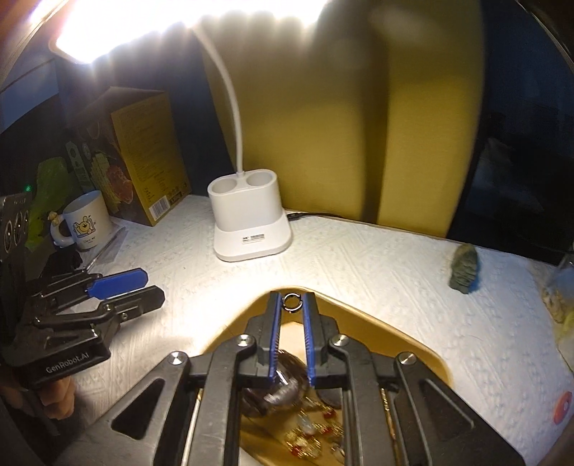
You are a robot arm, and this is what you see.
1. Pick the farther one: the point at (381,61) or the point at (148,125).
the point at (148,125)
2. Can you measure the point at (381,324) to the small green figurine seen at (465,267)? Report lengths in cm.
14.3 cm
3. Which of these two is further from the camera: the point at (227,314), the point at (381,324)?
the point at (227,314)
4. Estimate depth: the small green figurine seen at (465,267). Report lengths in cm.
18.5 cm
